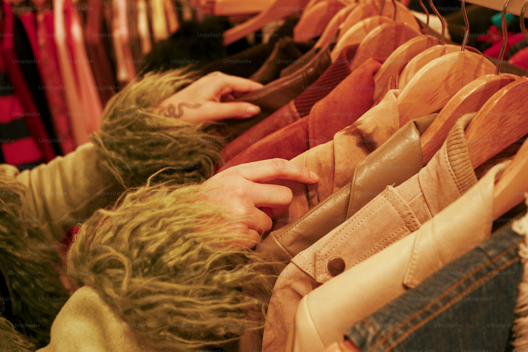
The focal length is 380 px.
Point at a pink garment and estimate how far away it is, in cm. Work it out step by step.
Location: (53, 81)
Edge pixels: (39, 12), (67, 153)
Size in the image = sqrt((67 - 39)**2 + (153 - 12)**2) = 144 px
Actual size ~ 42.4 cm
Distance from the camera = focal length * actual size / size in the image = 380 * 42.4 / 144 = 111.9 cm
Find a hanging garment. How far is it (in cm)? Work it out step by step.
Location: (352, 193)
Edge pixels: (270, 259), (434, 115)
Size in the image = sqrt((434 - 270)**2 + (259 - 115)**2) = 218 px
Actual size ~ 25.3 cm
Distance from the camera = focal length * actual size / size in the image = 380 * 25.3 / 218 = 44.1 cm
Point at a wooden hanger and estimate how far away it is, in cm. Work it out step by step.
Location: (440, 83)
Edge pixels: (399, 109), (482, 56)
Size in the image = sqrt((482 - 399)**2 + (109 - 56)**2) = 98 px
Actual size ~ 12.9 cm
Distance from the camera = focal length * actual size / size in the image = 380 * 12.9 / 98 = 50.0 cm
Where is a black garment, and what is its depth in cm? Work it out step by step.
Location: (34, 80)
Edge pixels: (14, 16), (58, 154)
Size in the image = sqrt((58 - 14)**2 + (154 - 16)**2) = 145 px
Actual size ~ 42.5 cm
Distance from the camera = focal length * actual size / size in the image = 380 * 42.5 / 145 = 111.4 cm
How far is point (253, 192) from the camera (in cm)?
46.5
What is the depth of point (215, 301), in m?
0.407
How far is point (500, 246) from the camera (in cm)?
32.9
